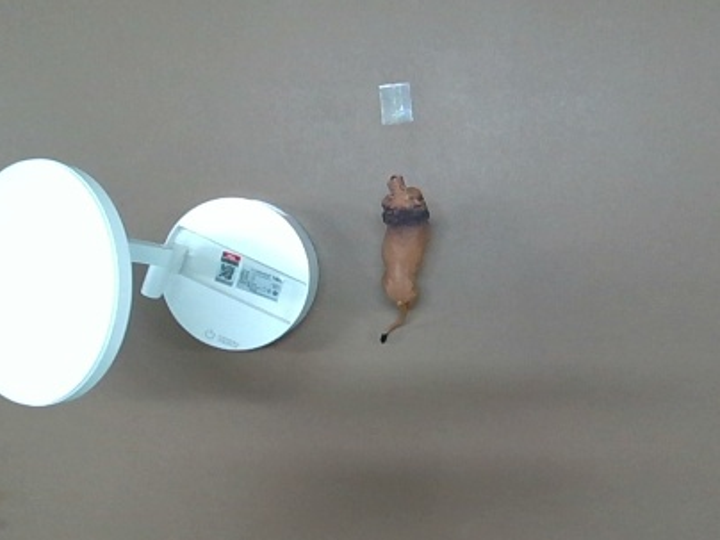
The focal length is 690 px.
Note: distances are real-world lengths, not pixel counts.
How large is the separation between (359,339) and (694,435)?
282mm

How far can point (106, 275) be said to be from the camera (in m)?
0.309

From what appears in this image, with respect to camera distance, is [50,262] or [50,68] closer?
[50,262]

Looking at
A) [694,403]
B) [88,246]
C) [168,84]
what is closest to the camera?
[88,246]

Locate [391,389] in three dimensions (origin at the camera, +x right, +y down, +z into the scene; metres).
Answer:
(0.026, 0.098, 0.559)

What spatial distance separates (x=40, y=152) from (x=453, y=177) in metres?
0.335

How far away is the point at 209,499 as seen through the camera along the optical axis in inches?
22.94

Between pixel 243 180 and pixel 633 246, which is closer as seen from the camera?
pixel 633 246

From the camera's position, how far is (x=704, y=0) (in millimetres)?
515

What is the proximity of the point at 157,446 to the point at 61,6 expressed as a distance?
14.24 inches

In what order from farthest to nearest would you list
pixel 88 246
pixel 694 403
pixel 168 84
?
pixel 168 84
pixel 694 403
pixel 88 246

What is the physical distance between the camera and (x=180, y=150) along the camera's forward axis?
56.9cm

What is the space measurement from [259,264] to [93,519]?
0.277 meters

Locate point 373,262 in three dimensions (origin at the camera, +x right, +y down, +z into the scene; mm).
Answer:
(11, -5, 556)

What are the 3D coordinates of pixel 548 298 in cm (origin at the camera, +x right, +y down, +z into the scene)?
(14.9, 2.3, 54.0)

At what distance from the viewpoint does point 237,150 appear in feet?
1.850

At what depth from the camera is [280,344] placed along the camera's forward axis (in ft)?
1.865

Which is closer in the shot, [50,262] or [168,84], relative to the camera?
[50,262]

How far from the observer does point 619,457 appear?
0.539 meters

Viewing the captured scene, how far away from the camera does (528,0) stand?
0.531m

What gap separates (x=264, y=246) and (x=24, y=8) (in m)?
0.273

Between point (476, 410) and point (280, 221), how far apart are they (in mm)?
216

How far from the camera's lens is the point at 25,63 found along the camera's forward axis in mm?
581
